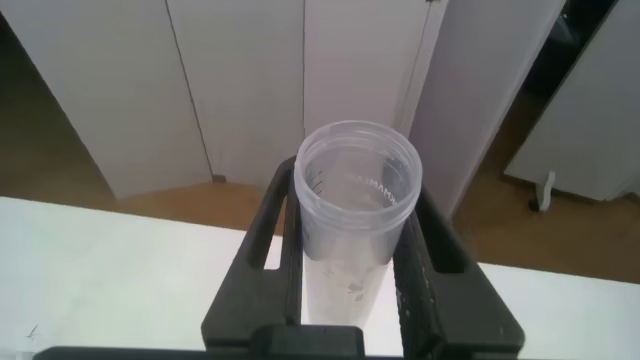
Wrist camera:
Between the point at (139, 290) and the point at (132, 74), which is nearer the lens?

the point at (139, 290)

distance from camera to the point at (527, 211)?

approx. 1351 millimeters

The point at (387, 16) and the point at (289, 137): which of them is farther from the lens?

the point at (289, 137)

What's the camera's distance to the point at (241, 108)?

approx. 1136 millimeters

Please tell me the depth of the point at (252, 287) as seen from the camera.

approx. 72 millimeters

